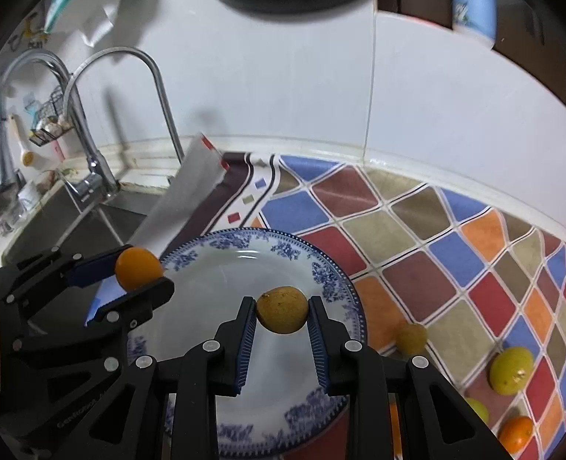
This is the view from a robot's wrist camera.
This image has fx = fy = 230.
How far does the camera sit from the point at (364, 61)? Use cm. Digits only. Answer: 19.4
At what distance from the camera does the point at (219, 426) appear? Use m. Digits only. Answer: 0.113
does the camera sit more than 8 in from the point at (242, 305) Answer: No.
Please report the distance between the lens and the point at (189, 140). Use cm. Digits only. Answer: 35.2
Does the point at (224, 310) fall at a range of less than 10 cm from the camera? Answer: No.
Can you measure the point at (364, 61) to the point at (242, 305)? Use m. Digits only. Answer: 0.269
